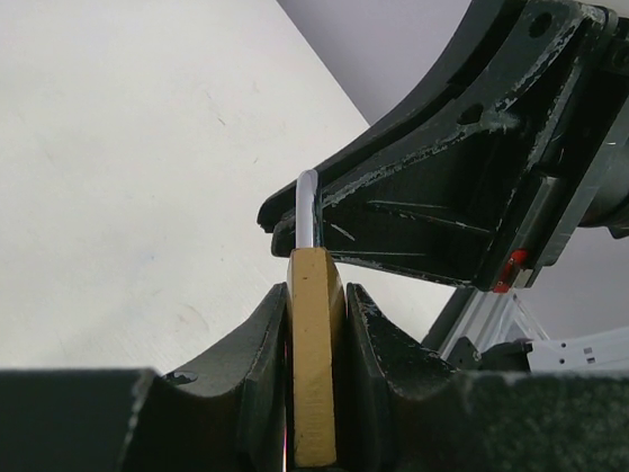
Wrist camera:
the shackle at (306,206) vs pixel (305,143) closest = shackle at (306,206)
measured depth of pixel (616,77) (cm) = 13.3
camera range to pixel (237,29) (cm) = 68.4
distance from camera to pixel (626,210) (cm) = 16.8
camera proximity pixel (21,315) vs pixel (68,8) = pixel (21,315)
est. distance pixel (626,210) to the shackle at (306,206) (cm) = 13.0
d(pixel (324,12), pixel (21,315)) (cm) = 69.2
